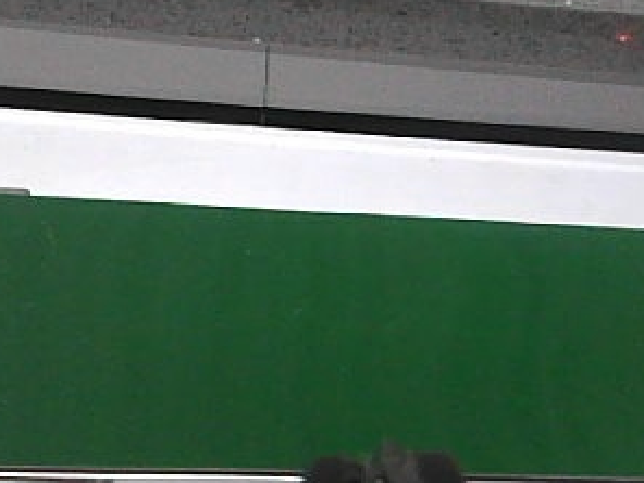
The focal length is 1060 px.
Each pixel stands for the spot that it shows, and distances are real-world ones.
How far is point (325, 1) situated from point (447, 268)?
21.9 centimetres

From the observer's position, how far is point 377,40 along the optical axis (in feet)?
2.03

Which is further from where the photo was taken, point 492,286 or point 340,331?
point 492,286

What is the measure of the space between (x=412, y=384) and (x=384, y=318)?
0.04 m

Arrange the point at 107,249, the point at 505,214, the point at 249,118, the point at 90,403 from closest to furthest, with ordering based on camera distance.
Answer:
the point at 90,403 → the point at 107,249 → the point at 505,214 → the point at 249,118

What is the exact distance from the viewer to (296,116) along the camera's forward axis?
2.168 ft

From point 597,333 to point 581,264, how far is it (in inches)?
1.76

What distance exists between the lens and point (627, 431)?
0.38 metres

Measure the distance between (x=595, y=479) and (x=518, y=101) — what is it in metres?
0.34

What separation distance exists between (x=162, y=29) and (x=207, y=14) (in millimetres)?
28

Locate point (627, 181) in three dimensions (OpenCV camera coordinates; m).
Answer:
(0.186, -0.036, 0.643)

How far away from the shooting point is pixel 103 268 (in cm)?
43.0

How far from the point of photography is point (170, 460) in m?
0.35

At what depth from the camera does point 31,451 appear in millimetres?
353

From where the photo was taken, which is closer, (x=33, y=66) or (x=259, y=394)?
(x=259, y=394)

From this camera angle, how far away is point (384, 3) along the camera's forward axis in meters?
0.60

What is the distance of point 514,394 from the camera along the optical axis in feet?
1.28

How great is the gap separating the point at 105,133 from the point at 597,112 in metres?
0.30

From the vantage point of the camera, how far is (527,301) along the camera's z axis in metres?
0.43

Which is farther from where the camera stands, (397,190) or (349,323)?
(397,190)

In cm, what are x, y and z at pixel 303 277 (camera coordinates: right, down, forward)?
(-0.8, 1.5, 43.6)

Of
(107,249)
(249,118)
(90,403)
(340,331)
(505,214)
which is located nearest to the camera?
(90,403)

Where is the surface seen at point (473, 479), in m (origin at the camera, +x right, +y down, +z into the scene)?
(0.051, 0.081, 0.358)
